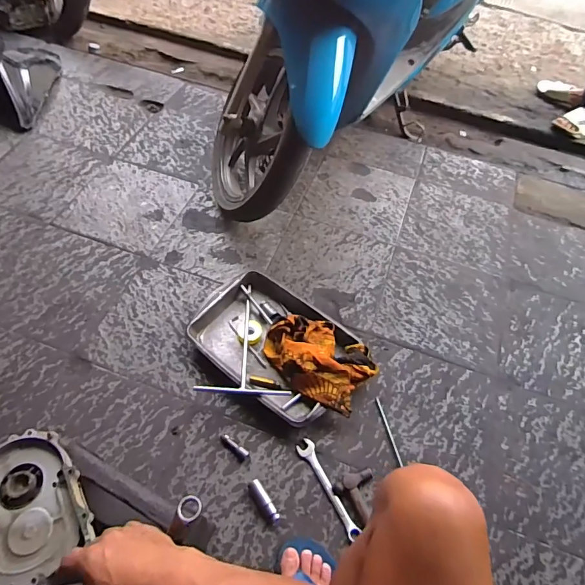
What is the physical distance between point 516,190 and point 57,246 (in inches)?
52.28

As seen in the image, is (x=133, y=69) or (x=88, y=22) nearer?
(x=133, y=69)

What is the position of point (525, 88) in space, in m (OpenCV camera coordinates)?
(0.934, -0.818, 1.665)

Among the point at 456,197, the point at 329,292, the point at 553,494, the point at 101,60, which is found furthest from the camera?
the point at 101,60

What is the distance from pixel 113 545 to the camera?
44.0 cm

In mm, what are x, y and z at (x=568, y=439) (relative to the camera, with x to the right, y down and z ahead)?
(570, 304, 860)

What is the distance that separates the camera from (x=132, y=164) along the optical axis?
48.80 inches

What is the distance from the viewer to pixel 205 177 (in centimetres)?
123.3

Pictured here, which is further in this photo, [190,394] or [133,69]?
[133,69]

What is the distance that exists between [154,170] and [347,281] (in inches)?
26.13

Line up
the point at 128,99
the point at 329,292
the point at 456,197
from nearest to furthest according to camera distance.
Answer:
the point at 329,292, the point at 456,197, the point at 128,99

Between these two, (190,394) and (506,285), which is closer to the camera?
(190,394)

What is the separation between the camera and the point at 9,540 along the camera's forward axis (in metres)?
0.56

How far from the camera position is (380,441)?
0.85 metres

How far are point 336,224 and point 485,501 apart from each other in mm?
737

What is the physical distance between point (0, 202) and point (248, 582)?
1.17 meters

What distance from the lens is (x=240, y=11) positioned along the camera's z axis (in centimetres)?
186.4

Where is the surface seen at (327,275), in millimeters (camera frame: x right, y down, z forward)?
(90, -44, 1064)

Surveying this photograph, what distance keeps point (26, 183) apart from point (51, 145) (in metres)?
0.16

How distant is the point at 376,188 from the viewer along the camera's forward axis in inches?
49.26

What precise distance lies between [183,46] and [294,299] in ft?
4.25

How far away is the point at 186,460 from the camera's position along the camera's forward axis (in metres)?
0.81

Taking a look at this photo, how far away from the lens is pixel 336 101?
84.3 centimetres
